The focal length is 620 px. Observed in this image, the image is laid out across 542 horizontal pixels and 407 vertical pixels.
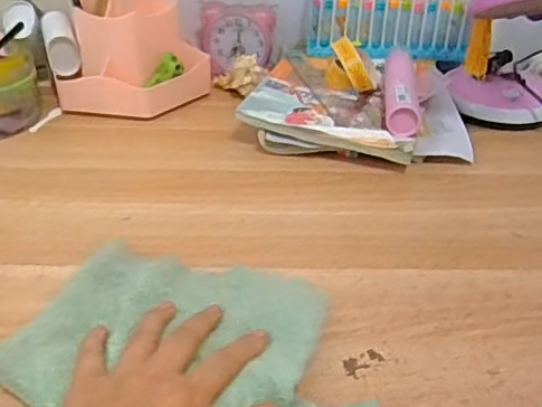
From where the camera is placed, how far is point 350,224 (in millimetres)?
542

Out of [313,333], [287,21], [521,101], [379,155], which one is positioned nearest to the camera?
[313,333]

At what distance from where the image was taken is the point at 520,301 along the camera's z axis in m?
0.463

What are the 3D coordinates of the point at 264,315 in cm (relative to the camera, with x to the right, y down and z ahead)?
(-0.4, 7.6, 42.9)

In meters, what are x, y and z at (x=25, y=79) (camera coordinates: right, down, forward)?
(-0.256, -0.130, 0.664)

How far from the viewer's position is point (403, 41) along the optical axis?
31.70 inches

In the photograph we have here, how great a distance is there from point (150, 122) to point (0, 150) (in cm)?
15.7

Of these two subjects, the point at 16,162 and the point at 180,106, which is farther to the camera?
the point at 180,106

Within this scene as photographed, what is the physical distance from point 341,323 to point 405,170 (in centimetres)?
24.0

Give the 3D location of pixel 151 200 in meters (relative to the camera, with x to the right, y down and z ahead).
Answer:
(-0.108, -0.003, 0.577)

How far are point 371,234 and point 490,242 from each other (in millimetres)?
103

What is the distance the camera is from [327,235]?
1.739 ft

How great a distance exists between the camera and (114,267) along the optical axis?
0.468 meters

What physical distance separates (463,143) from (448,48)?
20.8cm

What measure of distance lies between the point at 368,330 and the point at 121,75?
0.426 meters

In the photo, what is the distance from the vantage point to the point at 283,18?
0.823 metres

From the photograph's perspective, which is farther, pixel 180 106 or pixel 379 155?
pixel 180 106

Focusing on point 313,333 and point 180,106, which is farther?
point 180,106

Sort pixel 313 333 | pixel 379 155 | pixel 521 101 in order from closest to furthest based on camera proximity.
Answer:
pixel 313 333
pixel 379 155
pixel 521 101

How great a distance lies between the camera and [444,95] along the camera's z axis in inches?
28.31

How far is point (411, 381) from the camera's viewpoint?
400mm

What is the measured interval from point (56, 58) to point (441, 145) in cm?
43.5

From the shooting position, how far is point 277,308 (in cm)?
43.6
